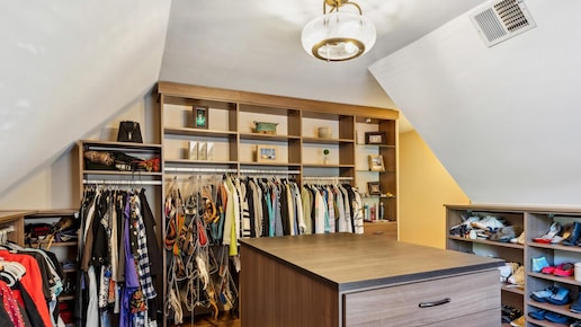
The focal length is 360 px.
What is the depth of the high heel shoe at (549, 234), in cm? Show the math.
Opposite edges: (534, 242), (558, 222)
Actual size parallel to the image plane ≈ 23.2 cm
Size in pixels = √((558 - 534)² + (242 - 222)²) = 31 px
Depth = focal length × actual size / size in pixels = 360 × 23.2 / 31 = 269.4 cm
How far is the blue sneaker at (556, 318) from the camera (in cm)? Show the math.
Opposite edges: (544, 314), (569, 322)
Actual size parallel to the image plane ≈ 18.7 cm
Size in pixels = √((569 - 544)² + (322 - 314)²) = 26 px
Depth = focal length × actual size / size in pixels = 360 × 18.7 / 26 = 258.9 cm
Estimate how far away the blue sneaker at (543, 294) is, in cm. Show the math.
Opposite edges: (530, 297), (554, 289)
Actual size parallel to the image plane ≈ 19.6 cm
Size in pixels = √((554 - 530)² + (297 - 289)²) = 25 px
Depth = focal length × actual size / size in pixels = 360 × 19.6 / 25 = 282.2 cm
